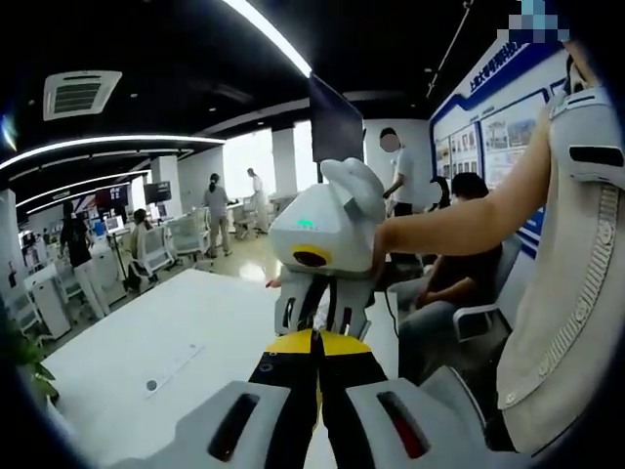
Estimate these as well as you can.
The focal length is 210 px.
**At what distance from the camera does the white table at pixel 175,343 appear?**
504 mm

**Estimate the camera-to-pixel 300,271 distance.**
177 mm

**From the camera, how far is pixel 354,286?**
167 mm

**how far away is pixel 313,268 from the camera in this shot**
166 mm

